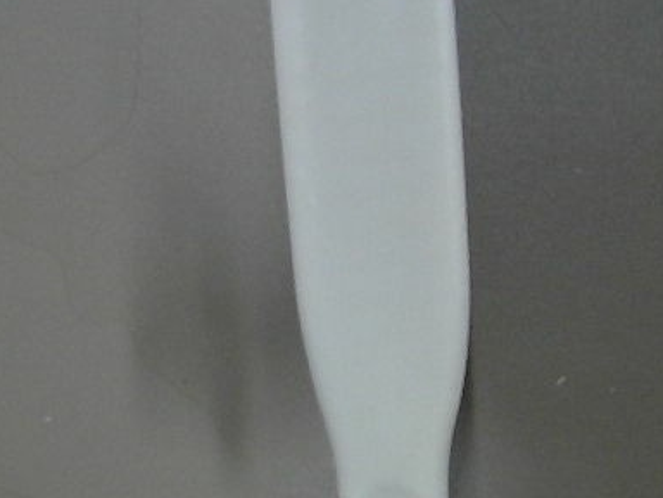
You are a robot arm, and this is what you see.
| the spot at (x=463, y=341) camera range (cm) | 17.0 |
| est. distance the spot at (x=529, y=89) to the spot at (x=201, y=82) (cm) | 9.2 |
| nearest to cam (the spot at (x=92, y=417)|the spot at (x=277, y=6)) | spot at (x=277, y=6) |
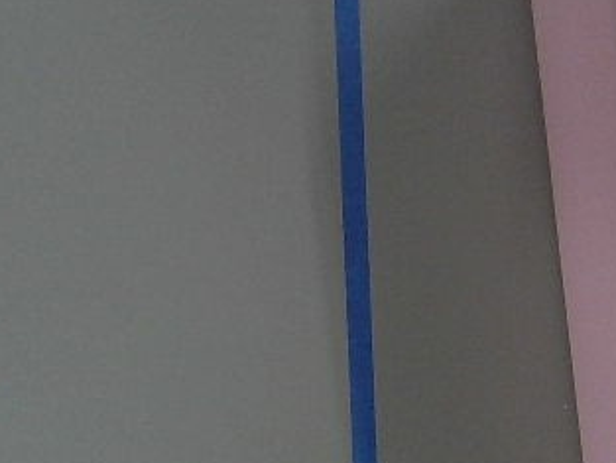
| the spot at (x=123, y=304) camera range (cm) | 36.9 |
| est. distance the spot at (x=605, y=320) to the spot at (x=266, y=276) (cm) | 13.0 |
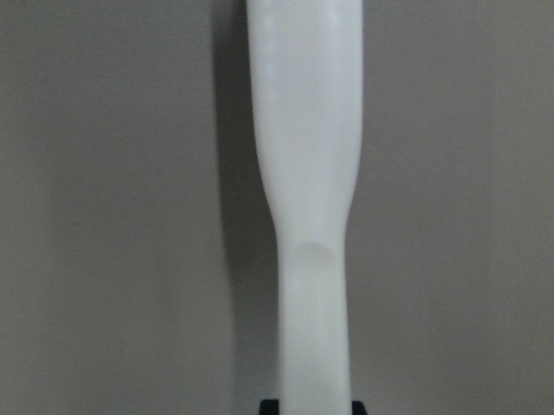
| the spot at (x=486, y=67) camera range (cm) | 22.2 |
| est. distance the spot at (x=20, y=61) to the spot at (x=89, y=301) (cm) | 12.4 |
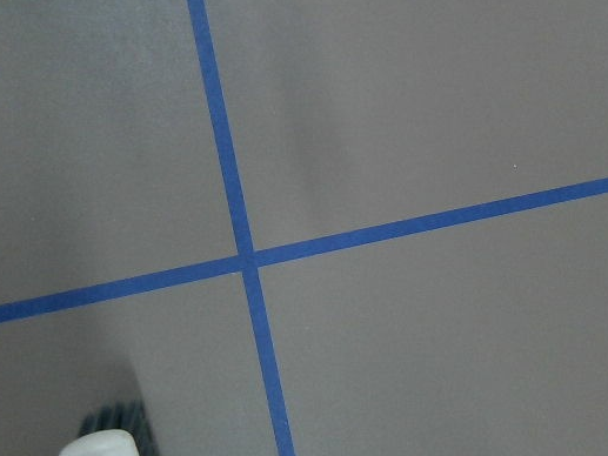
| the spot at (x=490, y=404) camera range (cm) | 35.6 |
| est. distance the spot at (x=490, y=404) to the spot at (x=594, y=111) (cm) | 21.2 |
